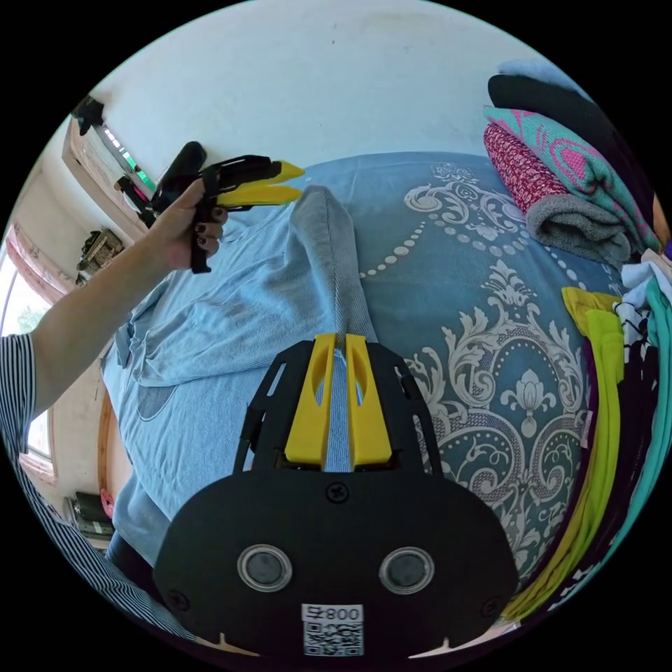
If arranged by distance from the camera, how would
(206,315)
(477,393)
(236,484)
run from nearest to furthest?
(236,484)
(477,393)
(206,315)

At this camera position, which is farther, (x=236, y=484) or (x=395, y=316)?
(x=395, y=316)

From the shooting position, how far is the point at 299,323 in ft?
0.920

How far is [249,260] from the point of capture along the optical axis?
1.341ft

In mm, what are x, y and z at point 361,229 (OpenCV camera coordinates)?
(45, -217, 341)

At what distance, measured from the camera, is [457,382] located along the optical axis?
0.618 ft

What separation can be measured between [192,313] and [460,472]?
0.586 meters

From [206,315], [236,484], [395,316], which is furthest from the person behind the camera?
[206,315]

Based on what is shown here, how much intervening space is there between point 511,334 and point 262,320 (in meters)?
0.362

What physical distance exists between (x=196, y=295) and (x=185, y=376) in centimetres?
23.8

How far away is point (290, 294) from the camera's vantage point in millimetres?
310

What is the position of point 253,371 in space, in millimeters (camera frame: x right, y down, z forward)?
(-128, 45, 274)

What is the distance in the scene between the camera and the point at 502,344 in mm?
183

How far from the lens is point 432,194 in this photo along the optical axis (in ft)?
1.093

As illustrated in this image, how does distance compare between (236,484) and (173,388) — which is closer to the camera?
(236,484)

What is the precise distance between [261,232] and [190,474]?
0.567 metres

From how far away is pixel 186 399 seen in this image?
299 millimetres

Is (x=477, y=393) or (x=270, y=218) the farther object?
(x=270, y=218)

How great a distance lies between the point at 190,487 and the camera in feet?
0.713

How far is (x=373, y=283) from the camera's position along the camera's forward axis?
27.9 cm

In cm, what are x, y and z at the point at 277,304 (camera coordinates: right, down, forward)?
(-10.0, -6.2, 31.0)

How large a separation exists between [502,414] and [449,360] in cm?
8.9

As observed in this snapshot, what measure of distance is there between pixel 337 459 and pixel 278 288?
281 mm
